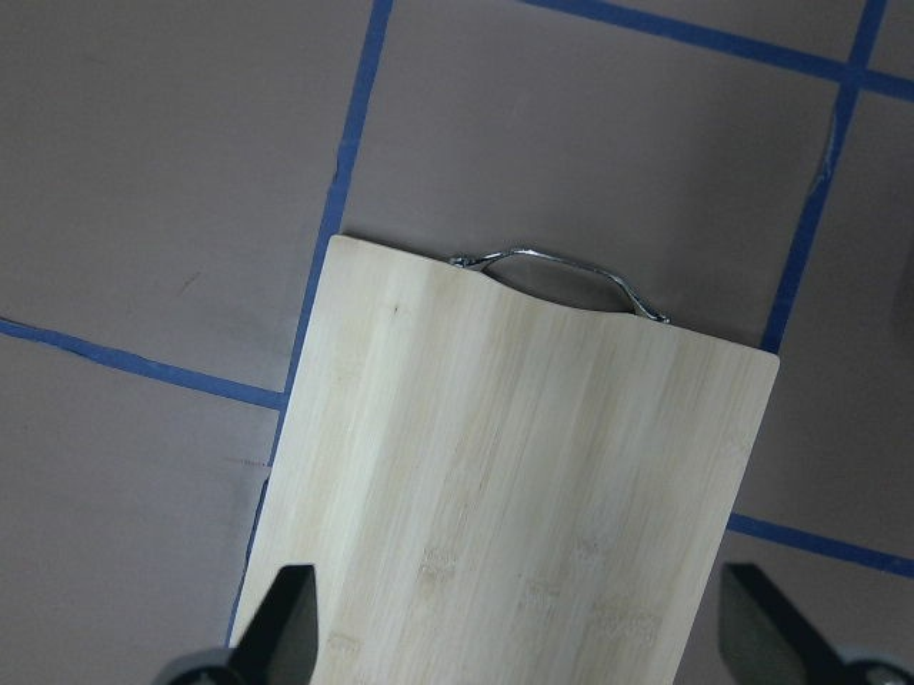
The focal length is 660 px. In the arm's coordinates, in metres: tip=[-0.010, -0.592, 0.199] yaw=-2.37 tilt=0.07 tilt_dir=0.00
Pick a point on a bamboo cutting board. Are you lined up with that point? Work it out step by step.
Bamboo cutting board: at (529, 471)
Where the gripper would land: (504, 430)
Gap right in the picture ~ 0.013 m
Gap up in the picture ~ -0.022 m
Picture right, in the arm's axes = (cos(yaw), sin(yaw)) = (cos(-2.37), sin(-2.37)) = (-0.717, -0.697)
Picture up, in the arm's axes = (-sin(yaw), cos(yaw)) = (0.697, -0.717)
Move = gap right * picture right + gap up * picture up = 0.013 * (-0.717, -0.697) + (-0.022) * (0.697, -0.717) = (-0.025, 0.007) m
New position = tip + move = (-0.010, -0.592) + (-0.025, 0.007) = (-0.035, -0.585) m
Distance to move = sqrt((-0.025)**2 + 0.007**2) = 0.026 m
Lined up (within 0.02 m)? 0.026 >= 0.02, so no
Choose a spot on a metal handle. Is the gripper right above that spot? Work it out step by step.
Metal handle: at (583, 266)
Where the gripper would land: (504, 430)
Gap right in the picture ~ 0.043 m
Gap up in the picture ~ 0.085 m
Picture right, in the arm's axes = (cos(yaw), sin(yaw)) = (cos(-2.37), sin(-2.37)) = (-0.717, -0.697)
Picture up, in the arm's axes = (-sin(yaw), cos(yaw)) = (0.697, -0.717)
Move = gap right * picture right + gap up * picture up = 0.043 * (-0.717, -0.697) + 0.085 * (0.697, -0.717) = (0.028, -0.091) m
New position = tip + move = (-0.010, -0.592) + (0.028, -0.091) = (0.018, -0.683) m
Distance to move = sqrt(0.028**2 + (-0.091)**2) = 0.095 m
Lined up (within 0.02 m)? 0.095 >= 0.02, so no
